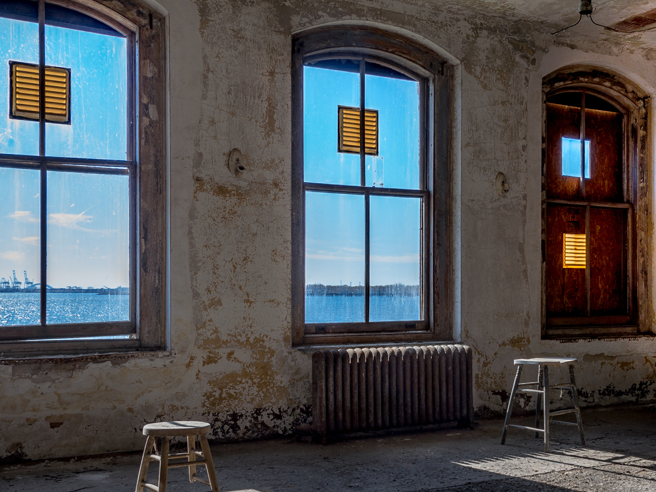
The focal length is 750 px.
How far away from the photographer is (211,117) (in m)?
5.29

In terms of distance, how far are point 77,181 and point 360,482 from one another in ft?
8.84

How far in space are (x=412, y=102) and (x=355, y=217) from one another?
1.10 meters

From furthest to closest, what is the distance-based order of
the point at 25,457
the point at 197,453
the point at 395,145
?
the point at 395,145, the point at 25,457, the point at 197,453

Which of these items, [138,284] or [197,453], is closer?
[197,453]

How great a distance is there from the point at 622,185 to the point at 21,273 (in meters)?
5.28

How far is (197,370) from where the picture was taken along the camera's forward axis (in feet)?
16.9

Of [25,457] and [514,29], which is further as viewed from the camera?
[514,29]

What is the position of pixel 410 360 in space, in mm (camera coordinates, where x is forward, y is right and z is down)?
(5460, 615, 839)

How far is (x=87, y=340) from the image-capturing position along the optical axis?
5060mm

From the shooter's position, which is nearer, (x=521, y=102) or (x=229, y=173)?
(x=229, y=173)

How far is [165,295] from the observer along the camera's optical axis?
5207 millimetres

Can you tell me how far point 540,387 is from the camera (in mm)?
5326

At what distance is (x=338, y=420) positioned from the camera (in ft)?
17.2

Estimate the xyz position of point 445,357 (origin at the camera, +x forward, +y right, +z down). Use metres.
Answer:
(5.60, 0.90, 0.84)

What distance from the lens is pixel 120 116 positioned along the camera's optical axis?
207 inches

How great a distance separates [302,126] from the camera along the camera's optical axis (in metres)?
5.74

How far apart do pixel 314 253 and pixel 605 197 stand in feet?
10.1

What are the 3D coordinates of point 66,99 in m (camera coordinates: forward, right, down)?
(5.10, -1.68, -0.96)

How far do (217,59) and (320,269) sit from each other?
1.70m

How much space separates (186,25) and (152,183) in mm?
1103

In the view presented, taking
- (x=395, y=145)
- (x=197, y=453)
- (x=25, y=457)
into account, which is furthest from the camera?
(x=395, y=145)

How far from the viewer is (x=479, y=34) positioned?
6.19 meters
